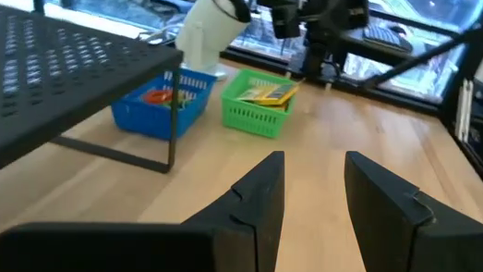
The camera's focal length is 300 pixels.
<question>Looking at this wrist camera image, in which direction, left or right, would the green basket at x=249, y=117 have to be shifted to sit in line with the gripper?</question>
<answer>right</answer>
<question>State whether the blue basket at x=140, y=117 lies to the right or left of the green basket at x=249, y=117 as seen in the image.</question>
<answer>left</answer>
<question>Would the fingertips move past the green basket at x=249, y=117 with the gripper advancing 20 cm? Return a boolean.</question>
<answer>False</answer>
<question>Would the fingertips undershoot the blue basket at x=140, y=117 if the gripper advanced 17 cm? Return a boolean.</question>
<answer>True</answer>
